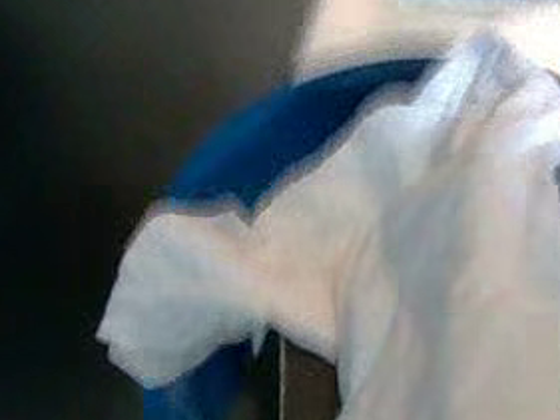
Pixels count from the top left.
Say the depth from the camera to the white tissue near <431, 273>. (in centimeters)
8.4
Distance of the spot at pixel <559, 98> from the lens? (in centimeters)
13.0
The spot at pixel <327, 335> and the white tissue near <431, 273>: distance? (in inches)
0.6
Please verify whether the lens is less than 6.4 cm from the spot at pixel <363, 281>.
no
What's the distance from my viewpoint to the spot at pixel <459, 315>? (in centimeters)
7.7
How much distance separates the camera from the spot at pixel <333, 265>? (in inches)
4.0
